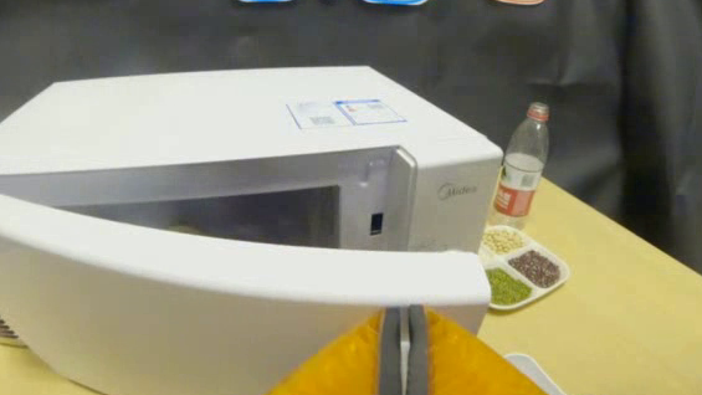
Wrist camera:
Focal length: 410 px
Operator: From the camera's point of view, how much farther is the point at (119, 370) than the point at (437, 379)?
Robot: 7.8 centimeters
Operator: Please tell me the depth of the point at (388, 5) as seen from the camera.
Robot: 63.6 centimeters
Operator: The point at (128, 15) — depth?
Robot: 48.3 centimeters
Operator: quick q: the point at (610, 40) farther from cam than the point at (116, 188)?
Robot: yes
